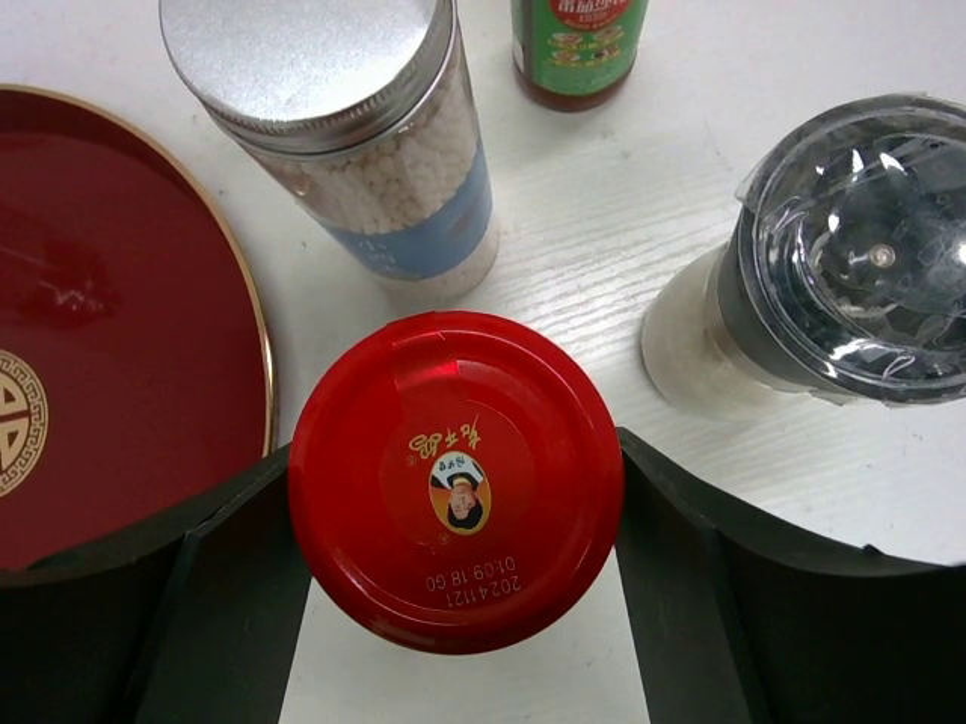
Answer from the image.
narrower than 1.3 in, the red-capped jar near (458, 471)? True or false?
False.
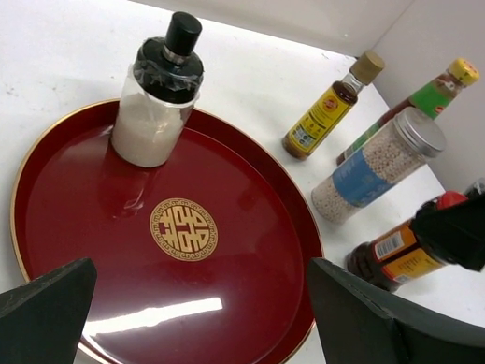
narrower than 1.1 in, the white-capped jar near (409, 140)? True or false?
False.
